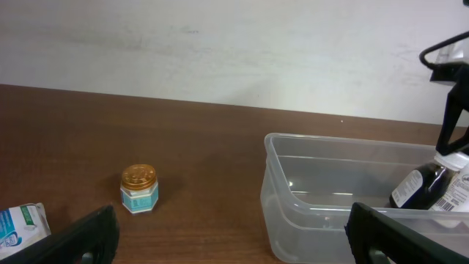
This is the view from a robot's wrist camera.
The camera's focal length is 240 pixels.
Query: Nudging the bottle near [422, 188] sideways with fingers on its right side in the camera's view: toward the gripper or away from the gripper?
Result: toward the gripper
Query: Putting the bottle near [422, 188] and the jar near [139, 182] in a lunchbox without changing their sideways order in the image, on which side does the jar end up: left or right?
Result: left
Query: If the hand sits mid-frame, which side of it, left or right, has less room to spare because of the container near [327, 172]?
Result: right
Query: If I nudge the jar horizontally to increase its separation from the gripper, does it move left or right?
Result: left
